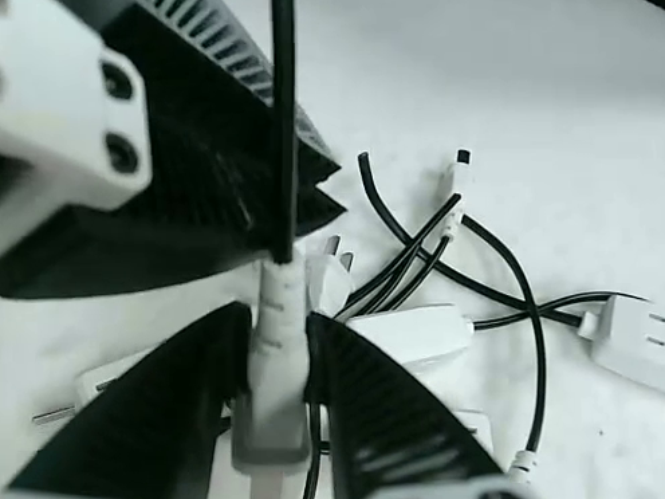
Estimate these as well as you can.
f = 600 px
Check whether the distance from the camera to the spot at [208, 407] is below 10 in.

Yes

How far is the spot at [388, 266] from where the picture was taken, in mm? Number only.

275

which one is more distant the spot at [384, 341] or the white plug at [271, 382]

spot at [384, 341]

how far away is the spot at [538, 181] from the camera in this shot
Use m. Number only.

0.328

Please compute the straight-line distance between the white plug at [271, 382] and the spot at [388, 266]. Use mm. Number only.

162

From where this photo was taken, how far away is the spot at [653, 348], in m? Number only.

0.249

